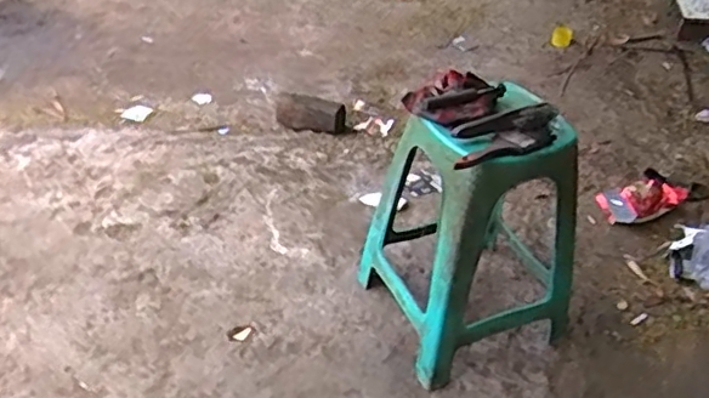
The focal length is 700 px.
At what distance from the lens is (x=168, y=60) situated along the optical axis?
2454mm

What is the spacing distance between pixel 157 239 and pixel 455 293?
731 mm

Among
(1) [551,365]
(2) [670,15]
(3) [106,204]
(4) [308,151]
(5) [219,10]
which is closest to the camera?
(1) [551,365]

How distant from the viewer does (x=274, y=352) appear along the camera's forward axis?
53.41 inches

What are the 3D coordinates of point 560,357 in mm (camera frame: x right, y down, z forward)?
(402, 309, 1364)

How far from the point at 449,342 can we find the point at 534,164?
381 mm

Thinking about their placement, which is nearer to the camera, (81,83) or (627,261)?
(627,261)

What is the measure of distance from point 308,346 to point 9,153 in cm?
105.5

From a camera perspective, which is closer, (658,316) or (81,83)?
(658,316)

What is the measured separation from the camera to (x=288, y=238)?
1.620 meters

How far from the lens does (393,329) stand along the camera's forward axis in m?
1.413

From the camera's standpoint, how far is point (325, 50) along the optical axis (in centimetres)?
248.0

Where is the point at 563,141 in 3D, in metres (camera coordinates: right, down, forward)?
(0.346, -0.095, 1.149)

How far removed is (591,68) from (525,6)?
20.05 inches

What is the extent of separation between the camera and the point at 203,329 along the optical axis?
139.9cm

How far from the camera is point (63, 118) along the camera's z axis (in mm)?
2114

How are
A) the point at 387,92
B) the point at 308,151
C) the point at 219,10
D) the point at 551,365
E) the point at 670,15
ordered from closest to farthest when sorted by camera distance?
the point at 551,365, the point at 308,151, the point at 387,92, the point at 670,15, the point at 219,10

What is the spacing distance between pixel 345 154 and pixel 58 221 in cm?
73.0

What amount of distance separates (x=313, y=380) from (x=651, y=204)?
3.017ft

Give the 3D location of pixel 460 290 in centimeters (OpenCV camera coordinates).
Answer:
(18.5, 15.9, 121.6)

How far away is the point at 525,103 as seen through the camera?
117.8cm

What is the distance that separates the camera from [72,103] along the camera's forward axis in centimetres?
217.4

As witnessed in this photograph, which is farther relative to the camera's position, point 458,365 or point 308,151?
point 308,151
